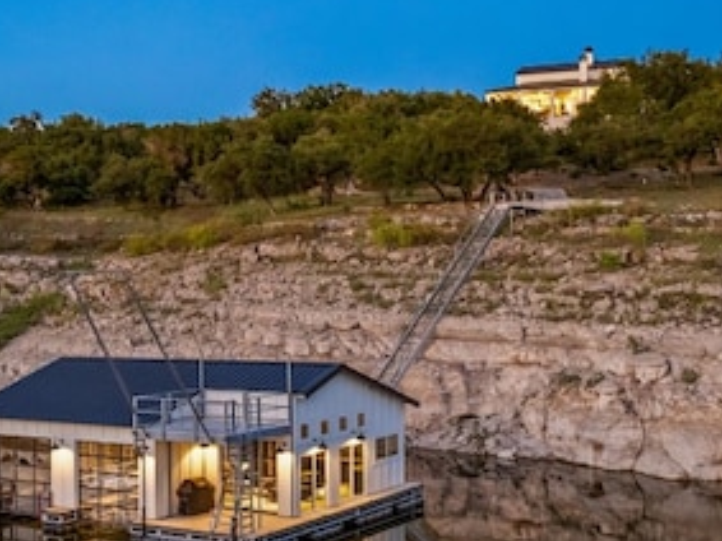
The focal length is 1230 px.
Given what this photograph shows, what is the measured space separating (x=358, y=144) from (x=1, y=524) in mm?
50969

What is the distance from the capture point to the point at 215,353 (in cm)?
5110

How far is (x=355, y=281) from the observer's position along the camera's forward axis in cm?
5328

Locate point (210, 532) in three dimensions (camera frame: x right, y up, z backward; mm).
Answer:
(-3438, -5971, -27752)

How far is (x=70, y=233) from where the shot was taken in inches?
2933

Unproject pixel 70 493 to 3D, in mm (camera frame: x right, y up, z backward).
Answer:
(-7576, -5809, -31574)

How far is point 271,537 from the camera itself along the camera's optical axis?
90.3 feet

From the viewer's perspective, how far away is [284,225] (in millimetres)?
60712

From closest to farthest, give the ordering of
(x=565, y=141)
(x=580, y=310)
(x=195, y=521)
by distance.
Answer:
1. (x=195, y=521)
2. (x=580, y=310)
3. (x=565, y=141)

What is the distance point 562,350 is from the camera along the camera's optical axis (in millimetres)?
44134

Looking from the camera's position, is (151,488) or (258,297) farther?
(258,297)

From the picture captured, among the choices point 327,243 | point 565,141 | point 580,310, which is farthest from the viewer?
point 565,141

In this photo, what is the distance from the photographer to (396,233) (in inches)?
2203

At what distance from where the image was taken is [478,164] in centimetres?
6412

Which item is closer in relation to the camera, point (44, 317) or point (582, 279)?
point (582, 279)

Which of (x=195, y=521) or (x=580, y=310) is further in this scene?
(x=580, y=310)

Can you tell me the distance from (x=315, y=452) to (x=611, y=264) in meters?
21.2

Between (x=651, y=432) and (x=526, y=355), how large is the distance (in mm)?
6306

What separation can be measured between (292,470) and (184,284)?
29202 mm

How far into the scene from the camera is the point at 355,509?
102ft

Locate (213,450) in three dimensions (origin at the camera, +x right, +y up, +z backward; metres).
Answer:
(-3.74, -4.55, -30.84)

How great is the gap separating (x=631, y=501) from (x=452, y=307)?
1498 centimetres

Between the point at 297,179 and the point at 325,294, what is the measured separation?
2518cm
